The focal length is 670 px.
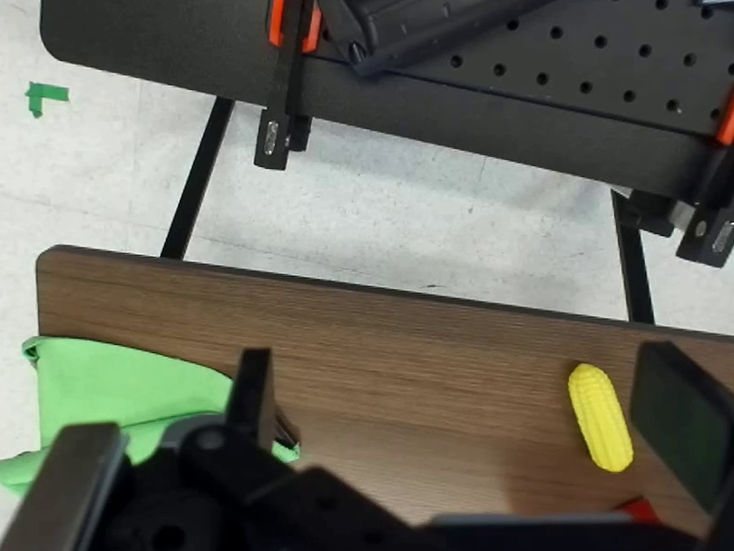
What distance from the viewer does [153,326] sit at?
1.747ft

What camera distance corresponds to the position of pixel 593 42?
42.3cm

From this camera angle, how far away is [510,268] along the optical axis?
1317mm

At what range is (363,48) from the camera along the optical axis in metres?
0.408

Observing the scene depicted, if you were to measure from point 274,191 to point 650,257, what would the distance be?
72.2 centimetres

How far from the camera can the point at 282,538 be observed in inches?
3.43

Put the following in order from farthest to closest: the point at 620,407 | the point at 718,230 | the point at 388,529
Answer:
the point at 620,407
the point at 718,230
the point at 388,529

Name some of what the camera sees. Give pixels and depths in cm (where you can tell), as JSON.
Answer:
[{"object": "drawer", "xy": [641, 512]}, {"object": "corn", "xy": [599, 417], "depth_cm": 50.3}, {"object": "black bench", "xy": [543, 114], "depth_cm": 44.5}]

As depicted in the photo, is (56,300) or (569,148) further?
(56,300)

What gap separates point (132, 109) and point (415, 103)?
3.128ft

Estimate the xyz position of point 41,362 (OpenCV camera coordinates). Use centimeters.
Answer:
(-27.3, 7.3, 54.7)

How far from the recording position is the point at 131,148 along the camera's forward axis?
4.200 feet

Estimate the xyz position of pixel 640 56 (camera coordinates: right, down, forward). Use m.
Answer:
(0.169, -0.135, 0.423)

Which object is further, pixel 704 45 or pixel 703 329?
pixel 703 329

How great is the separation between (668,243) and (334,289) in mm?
936

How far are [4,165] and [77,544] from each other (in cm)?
142.3

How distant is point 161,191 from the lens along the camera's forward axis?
130.8 centimetres

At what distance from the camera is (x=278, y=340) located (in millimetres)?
529
